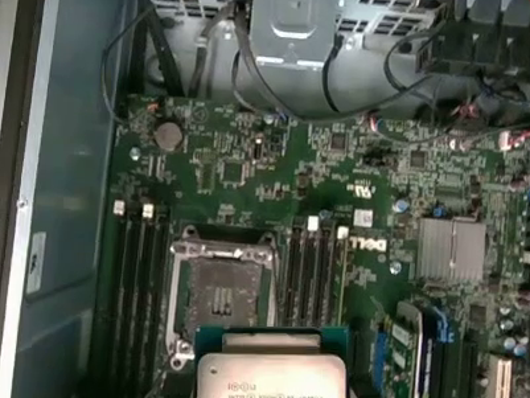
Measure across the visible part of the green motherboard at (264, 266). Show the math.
Physical size: about 29.9 cm
Opposite edges: (102, 250), (518, 293)
Size in the image = sqrt((518 - 102)^2 + (293 - 250)^2) = 418 px
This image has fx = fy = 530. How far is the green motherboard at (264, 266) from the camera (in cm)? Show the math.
Distance from the camera = focal length * physical size / size in the image = 530 * 29.9 / 418 = 37.9 cm
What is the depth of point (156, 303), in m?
0.374
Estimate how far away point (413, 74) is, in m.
0.397
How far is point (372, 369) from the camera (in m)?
0.372
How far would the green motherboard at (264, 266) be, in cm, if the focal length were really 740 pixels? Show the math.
Distance from the camera = focal length * physical size / size in the image = 740 * 29.9 / 418 = 52.9 cm
